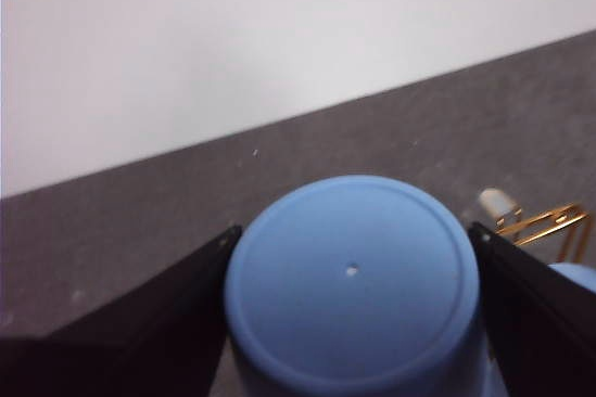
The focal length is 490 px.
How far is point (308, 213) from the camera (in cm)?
11.6
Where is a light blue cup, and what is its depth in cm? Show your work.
Location: (351, 286)
Endpoints: (225, 290), (478, 287)
Size in pixels = √((478 − 225)² + (290 − 287)²) = 253 px
Real size ≈ 5.2 cm
Distance from the camera = focal length × real size / size in pixels = 490 × 5.2 / 253 = 10.1 cm
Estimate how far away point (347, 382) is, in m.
0.087
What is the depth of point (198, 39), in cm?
60.7
